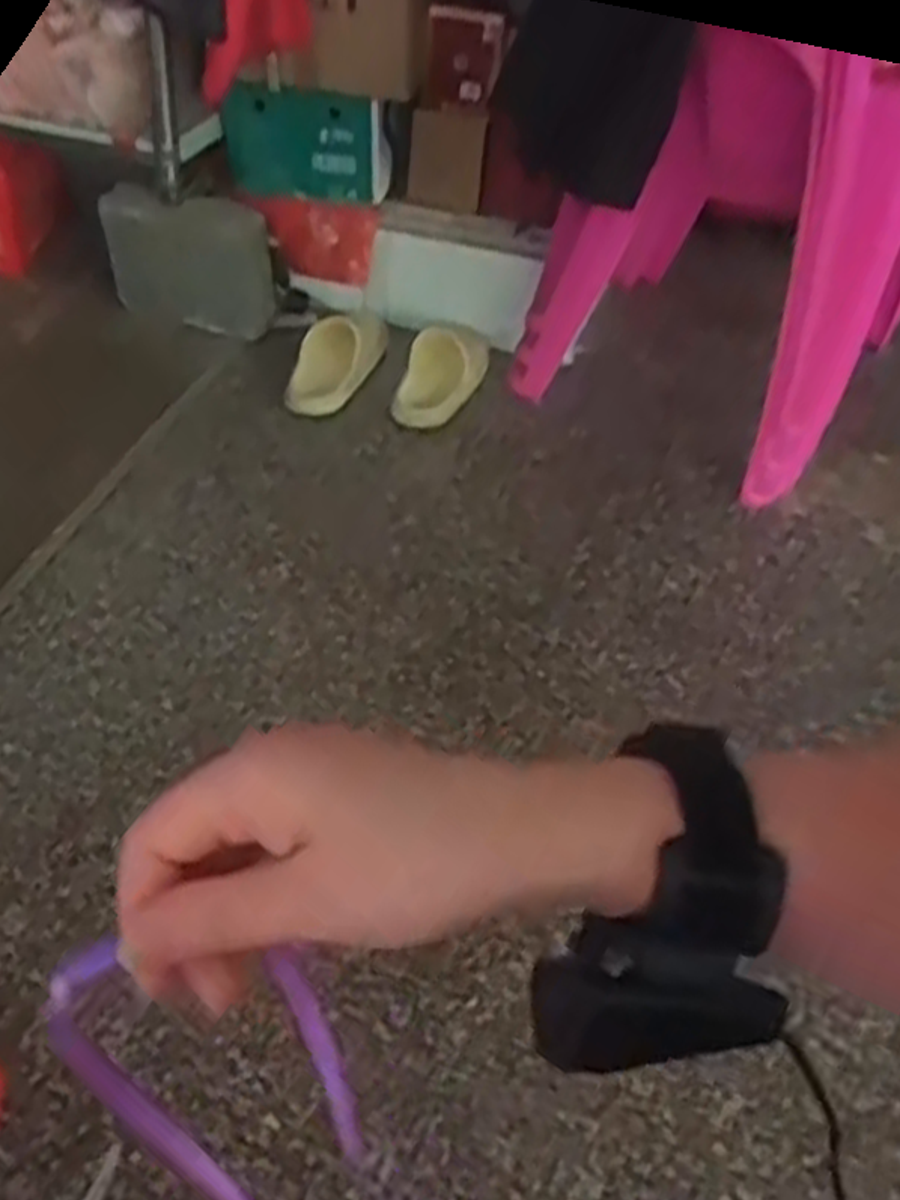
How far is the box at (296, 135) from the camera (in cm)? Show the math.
Edges: (224, 137), (391, 151)
True size ≈ 23.9 cm
Apparent size = √((391 − 224)² + (151 − 137)²) = 168 px
Focal length ≈ 1190 px
Distance = focal length × true size ÷ apparent size = 1190 × 23.9 ÷ 168 = 169.3 cm
